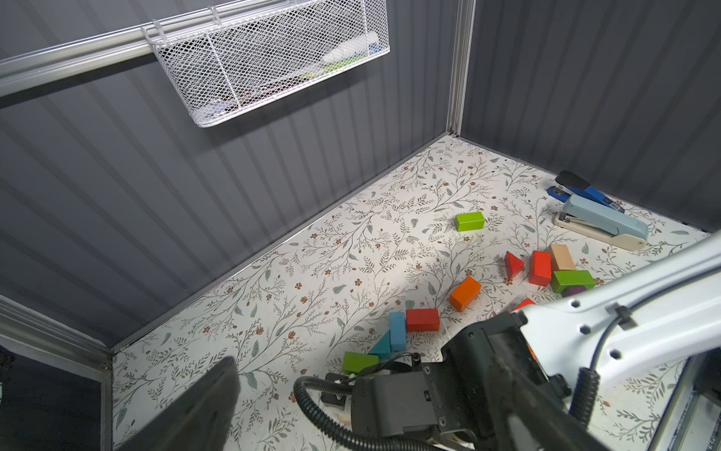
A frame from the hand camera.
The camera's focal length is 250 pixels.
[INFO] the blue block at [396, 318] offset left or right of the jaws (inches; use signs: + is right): +2.7
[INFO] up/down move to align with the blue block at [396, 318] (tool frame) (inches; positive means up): -10.7
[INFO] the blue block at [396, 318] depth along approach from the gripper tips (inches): 11.3
